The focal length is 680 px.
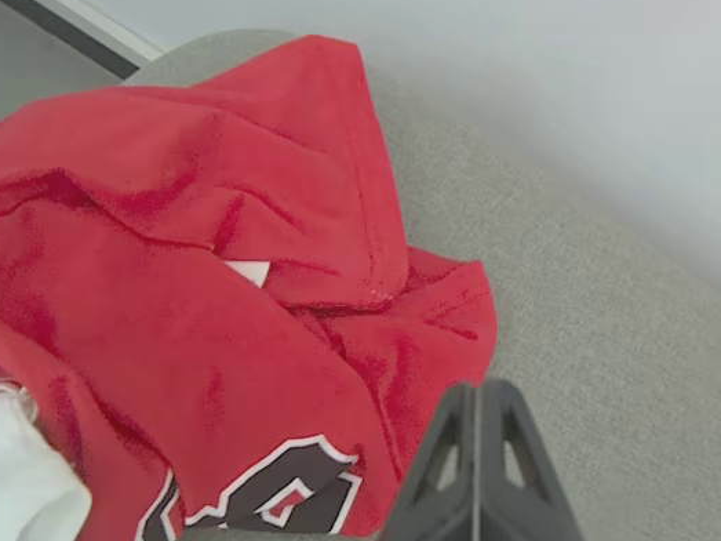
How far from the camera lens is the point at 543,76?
450 mm

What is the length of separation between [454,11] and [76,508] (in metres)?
0.366

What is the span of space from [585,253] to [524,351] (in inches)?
3.36

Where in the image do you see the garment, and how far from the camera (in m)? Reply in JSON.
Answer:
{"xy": [166, 272], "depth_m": 0.290}

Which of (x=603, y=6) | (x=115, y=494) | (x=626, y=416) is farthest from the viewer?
(x=603, y=6)

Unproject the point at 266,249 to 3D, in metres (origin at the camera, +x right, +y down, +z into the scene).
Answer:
(-0.040, -0.008, 0.306)

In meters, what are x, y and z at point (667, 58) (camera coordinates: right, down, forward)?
(0.185, -0.129, 0.404)

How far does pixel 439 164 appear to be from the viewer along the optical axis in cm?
37.8

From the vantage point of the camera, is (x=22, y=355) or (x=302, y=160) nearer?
(x=22, y=355)

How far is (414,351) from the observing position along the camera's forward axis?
11.53 inches

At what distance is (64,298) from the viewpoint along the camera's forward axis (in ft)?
0.869

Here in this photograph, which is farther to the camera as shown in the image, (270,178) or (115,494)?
(270,178)

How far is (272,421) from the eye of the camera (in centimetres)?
25.4

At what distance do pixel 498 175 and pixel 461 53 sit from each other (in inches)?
5.15

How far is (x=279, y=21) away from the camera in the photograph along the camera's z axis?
0.515 m

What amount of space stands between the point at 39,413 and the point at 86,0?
0.447 meters

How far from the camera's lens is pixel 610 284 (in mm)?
363

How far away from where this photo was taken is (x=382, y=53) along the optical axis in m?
0.494
